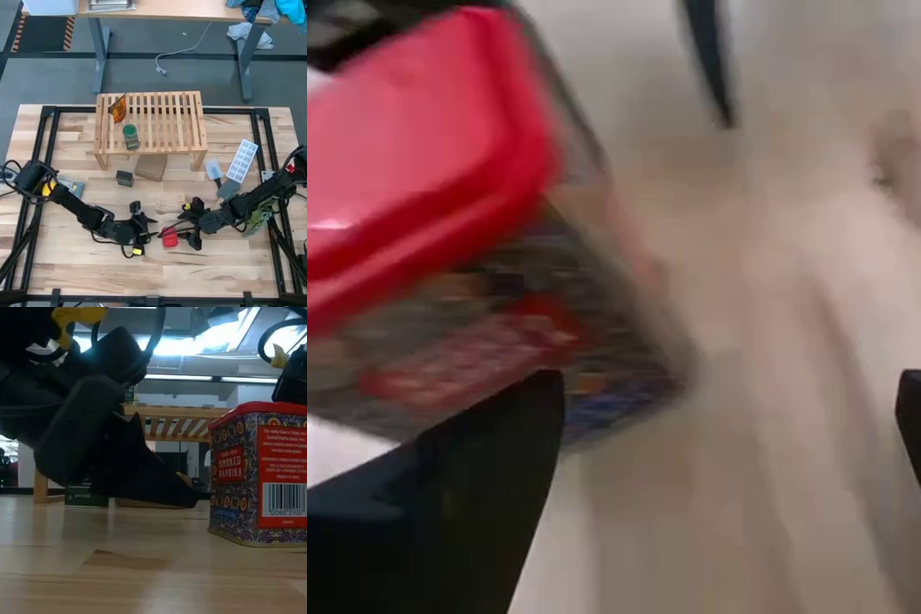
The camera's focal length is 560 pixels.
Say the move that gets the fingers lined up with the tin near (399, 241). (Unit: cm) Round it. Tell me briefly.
Jog 5 centimeters to the left and 4 centimeters up.
